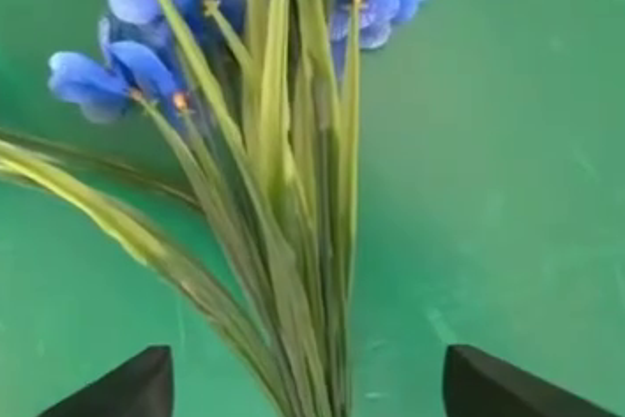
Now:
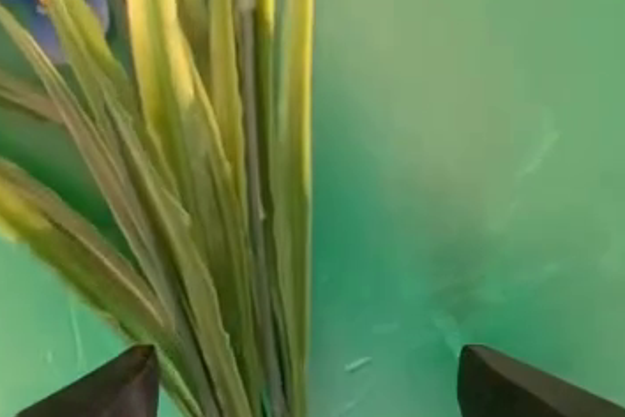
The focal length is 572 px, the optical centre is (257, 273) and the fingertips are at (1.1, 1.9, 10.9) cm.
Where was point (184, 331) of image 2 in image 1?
[267, 326]
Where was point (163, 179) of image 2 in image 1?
[274, 229]
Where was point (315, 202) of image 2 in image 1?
[357, 244]
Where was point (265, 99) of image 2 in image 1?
[333, 183]
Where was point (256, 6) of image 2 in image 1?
[329, 127]
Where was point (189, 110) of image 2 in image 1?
[289, 188]
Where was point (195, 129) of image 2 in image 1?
[291, 200]
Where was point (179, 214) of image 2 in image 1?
[286, 252]
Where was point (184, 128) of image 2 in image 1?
[286, 198]
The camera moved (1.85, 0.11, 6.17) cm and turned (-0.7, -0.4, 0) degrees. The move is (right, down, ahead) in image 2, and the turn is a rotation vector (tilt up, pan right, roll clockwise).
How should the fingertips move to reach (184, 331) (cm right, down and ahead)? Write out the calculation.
In image 1: (267, 326)
Lens distortion: small
With the camera's turn undone = (267, 326) rotated by (0.7, 0.4, 0) degrees = (271, 319)
Disparity in x = 271 − 184 = 87 px
Pixels from centre = 271 − 257 = 14 px
Depth = (focal length × move right − pixels from centre × move ahead) / disparity = (572 × 1.85 − 14 × 6.17) / 87 = (1058.2 − 86.38) / 87 = 971.82 / 87 = 11.2 cm
Right of the camera = (x − centre x) × depth / focal length = (184 − 257) × 11.2 / 572 = -1.4 cm
Down from the camera = (y − centre y) × depth / focal length = (331 − 273) × 11.2 / 572 = 1.1 cm
From the fingertips = (right, down, depth) − fingertips = (-1.4, 1.1, 11.2) − (1.1, 1.9, 10.9) = (-2.5, -0.8, 0.3) cm
Between the fingers? maybe
